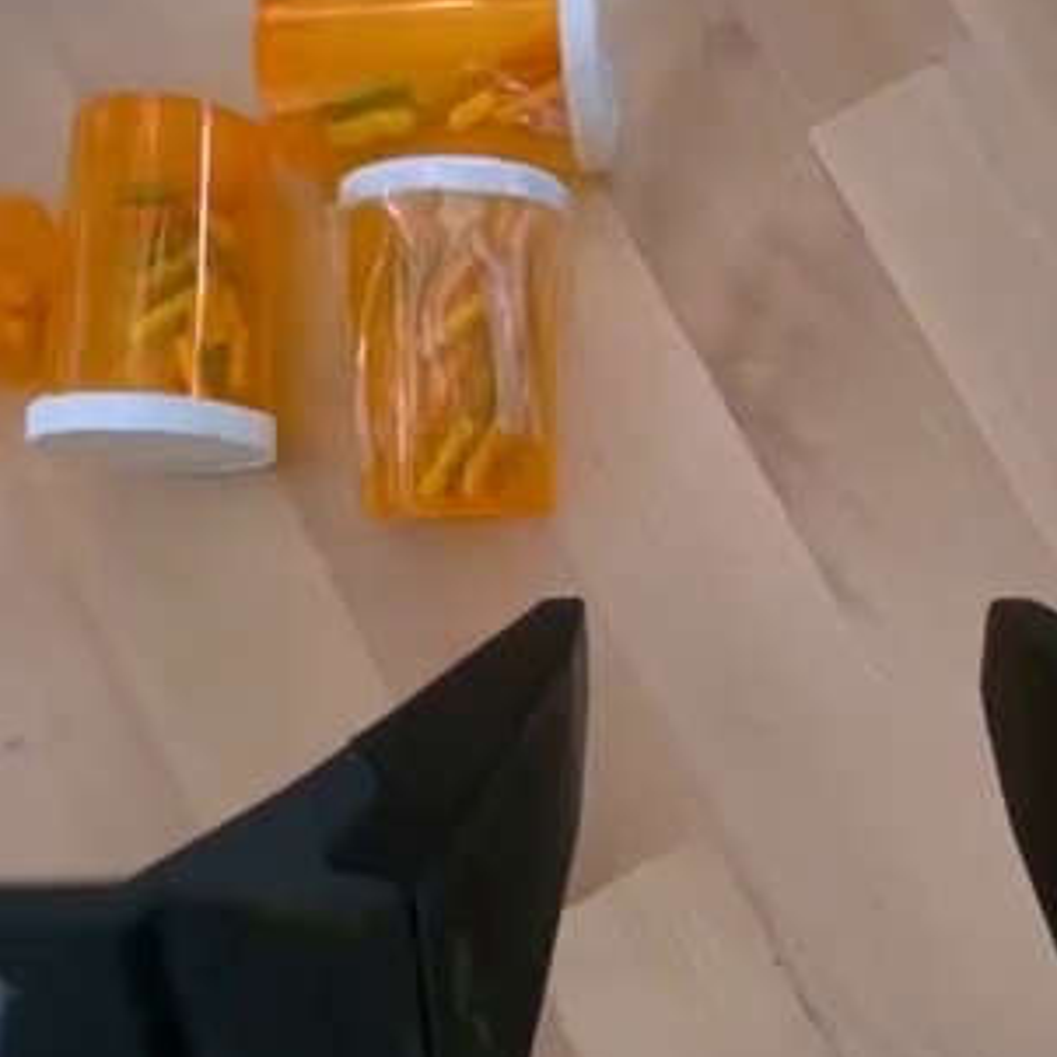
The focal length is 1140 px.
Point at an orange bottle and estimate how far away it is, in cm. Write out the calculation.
Location: (453, 218)
Opposite edges: (455, 159), (455, 516)
Size in the image = 516 - 159 = 357 px
Actual size ~ 6.6 cm
Depth = focal length * actual size / size in the image = 1140 * 6.6 / 357 = 21.1 cm
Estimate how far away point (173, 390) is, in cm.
20.7
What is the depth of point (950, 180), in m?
0.26
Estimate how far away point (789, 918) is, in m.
0.24
